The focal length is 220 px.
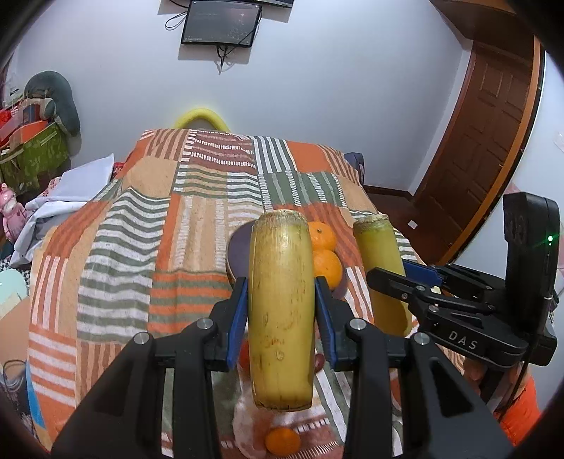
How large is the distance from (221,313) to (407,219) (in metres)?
2.052

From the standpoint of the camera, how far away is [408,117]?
4.745 ft

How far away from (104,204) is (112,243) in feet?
0.458

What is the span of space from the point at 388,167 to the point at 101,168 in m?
2.074

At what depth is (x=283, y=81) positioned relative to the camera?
43.23 inches

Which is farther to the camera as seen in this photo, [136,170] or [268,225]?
[136,170]

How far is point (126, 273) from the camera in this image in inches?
9.22

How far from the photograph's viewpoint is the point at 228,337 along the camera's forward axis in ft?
0.242

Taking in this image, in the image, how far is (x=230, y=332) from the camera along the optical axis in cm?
7.6

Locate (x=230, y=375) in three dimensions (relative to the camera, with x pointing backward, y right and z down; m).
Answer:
(-0.192, -0.058, 0.160)

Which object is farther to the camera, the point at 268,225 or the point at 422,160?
the point at 422,160

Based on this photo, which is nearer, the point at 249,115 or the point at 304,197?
the point at 304,197

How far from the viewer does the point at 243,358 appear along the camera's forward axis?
19.2 centimetres

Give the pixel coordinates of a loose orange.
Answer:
(282, 440)

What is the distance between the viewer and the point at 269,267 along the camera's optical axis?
103 millimetres

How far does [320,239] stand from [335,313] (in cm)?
24.8

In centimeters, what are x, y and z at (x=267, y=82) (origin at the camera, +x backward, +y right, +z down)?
(-108.3, -9.3, -86.4)

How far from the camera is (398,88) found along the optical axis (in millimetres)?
1250
